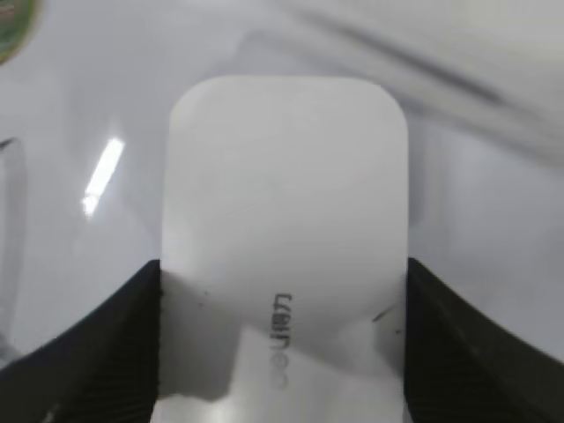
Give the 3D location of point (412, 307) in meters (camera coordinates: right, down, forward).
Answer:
(0.030, 0.026, 0.102)

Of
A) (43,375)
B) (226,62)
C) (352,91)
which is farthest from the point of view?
(226,62)

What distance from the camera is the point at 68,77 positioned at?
151 millimetres

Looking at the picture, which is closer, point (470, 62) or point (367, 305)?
point (367, 305)

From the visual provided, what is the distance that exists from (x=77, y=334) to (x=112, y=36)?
0.349 feet

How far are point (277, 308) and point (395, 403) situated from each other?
3.6 centimetres

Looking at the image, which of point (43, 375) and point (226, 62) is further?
point (226, 62)

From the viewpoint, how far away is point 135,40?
0.15 metres

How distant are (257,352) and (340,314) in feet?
0.07

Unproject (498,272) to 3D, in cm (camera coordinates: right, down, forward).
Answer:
(6.7, 2.4, 13.6)

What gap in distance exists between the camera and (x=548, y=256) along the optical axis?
0.13 metres

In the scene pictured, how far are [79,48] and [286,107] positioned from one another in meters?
0.09

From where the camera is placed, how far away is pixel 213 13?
142 mm

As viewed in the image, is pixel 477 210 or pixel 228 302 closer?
pixel 228 302

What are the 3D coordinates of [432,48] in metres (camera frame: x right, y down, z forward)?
(0.046, -0.046, 0.135)

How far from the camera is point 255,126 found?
110 millimetres

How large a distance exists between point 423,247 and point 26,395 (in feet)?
0.37

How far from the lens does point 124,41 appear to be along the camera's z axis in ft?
0.48

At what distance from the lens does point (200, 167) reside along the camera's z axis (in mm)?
110

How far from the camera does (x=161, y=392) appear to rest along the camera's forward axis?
10.7 centimetres

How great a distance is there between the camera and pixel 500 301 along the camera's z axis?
137 mm

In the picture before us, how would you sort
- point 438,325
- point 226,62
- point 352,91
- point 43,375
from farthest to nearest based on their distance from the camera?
point 226,62, point 352,91, point 438,325, point 43,375

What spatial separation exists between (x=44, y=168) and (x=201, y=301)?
0.09 meters
